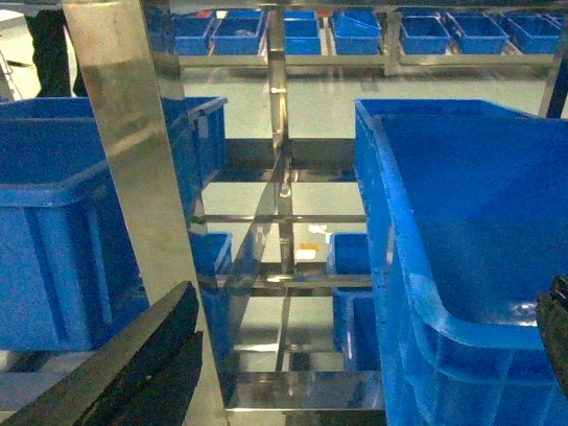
Along the approach axis only, how far from the fingertips to the shelf post at pixel column 108, row 138? Round it.
=> 0.14 meters
Operator check: the shelf post at pixel column 108, row 138 left or right of TCP?
=> left
